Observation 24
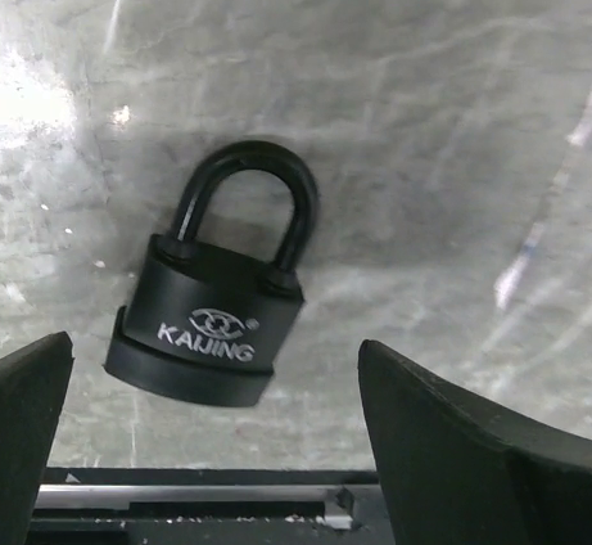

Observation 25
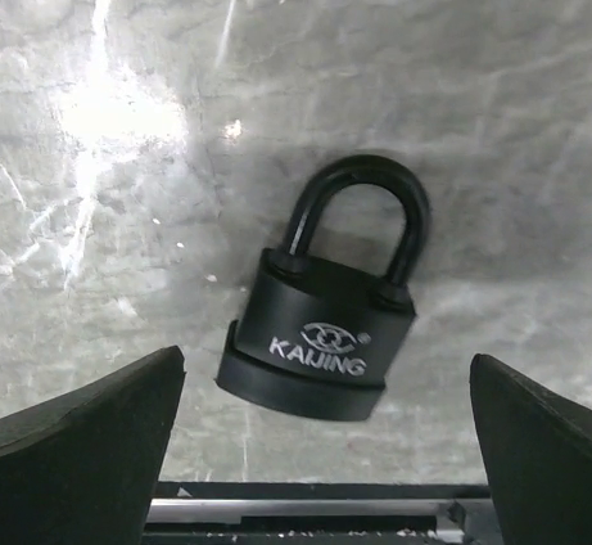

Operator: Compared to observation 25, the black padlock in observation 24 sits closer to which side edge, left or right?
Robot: left
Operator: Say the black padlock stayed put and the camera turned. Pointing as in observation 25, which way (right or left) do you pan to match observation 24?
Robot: right
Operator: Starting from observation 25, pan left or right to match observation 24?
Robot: right
